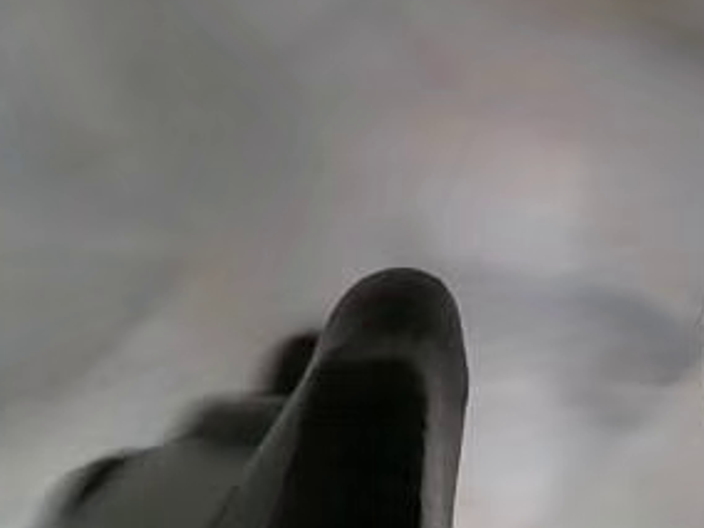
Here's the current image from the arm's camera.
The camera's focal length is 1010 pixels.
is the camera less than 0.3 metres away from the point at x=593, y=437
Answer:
no
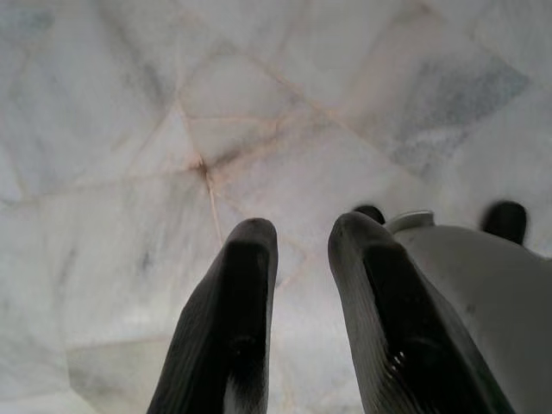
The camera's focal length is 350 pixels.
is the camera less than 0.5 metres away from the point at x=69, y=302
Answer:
no
